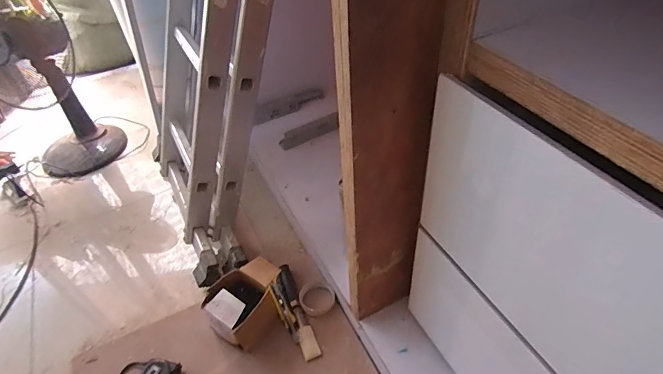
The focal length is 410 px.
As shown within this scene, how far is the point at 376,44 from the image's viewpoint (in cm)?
48.2

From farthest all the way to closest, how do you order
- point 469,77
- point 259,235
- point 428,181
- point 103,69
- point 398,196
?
point 103,69 > point 259,235 > point 398,196 > point 428,181 > point 469,77

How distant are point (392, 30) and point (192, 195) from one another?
73.5 centimetres

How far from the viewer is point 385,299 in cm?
87.9

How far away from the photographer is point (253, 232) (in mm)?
1203

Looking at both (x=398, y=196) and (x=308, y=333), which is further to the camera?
(x=308, y=333)

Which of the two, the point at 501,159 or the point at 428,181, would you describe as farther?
the point at 428,181

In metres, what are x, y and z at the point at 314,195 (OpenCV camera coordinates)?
(-0.047, 0.025, 1.132)

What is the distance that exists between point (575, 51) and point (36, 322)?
4.574 ft

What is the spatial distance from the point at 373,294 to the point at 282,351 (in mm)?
257

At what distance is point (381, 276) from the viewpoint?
80.5 centimetres

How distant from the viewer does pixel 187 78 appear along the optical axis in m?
1.193

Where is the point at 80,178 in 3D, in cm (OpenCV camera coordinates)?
(-91.8, -3.0, 149.0)

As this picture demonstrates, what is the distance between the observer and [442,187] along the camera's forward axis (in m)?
0.583

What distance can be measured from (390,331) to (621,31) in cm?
70.5

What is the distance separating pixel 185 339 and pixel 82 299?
1.248ft

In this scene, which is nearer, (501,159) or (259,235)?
(501,159)

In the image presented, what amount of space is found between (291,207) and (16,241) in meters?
0.902

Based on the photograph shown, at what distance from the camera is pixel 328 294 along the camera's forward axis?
100.7cm

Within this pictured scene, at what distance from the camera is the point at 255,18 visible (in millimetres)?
841

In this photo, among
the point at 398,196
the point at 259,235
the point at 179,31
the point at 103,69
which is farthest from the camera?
the point at 103,69

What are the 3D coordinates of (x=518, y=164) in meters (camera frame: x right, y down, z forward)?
(0.229, -0.027, 0.498)

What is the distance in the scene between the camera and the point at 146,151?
1604 mm
